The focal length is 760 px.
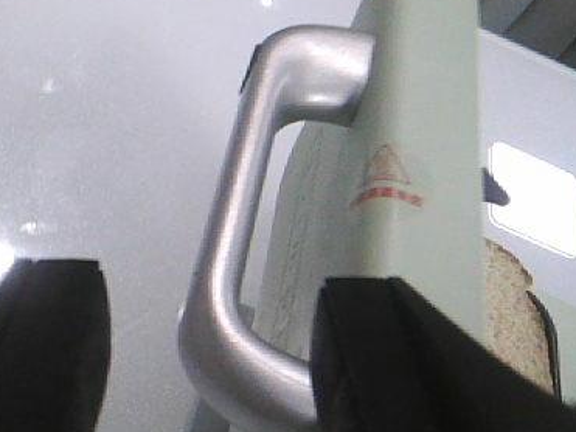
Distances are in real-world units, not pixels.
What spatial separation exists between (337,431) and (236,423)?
0.10m

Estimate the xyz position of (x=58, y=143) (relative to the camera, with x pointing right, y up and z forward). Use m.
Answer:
(-0.139, 0.043, 0.450)

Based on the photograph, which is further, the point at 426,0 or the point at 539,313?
the point at 539,313

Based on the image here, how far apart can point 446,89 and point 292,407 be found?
113 mm

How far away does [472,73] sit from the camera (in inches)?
9.76

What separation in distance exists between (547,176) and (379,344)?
573 mm

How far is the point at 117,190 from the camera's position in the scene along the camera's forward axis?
45.3 cm

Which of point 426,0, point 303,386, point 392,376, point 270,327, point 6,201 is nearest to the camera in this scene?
point 392,376

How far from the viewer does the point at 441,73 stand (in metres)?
0.24

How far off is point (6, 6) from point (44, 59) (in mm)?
47

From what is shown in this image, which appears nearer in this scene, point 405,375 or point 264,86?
point 405,375

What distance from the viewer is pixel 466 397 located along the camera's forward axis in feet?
0.28

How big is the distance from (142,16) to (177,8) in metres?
0.03

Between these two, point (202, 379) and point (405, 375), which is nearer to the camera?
point (405, 375)

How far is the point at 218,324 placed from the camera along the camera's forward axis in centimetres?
18.5

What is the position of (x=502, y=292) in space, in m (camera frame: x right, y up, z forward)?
(0.118, -0.042, 0.446)

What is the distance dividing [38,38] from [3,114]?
68 mm

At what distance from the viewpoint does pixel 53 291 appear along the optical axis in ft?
0.34

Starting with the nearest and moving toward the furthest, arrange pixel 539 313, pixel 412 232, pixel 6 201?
pixel 412 232, pixel 6 201, pixel 539 313

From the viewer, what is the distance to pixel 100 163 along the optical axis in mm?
457

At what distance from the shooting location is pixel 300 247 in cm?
27.4

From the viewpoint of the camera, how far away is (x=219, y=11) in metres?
0.57

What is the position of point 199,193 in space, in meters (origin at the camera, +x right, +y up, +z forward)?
(-0.056, 0.014, 0.479)
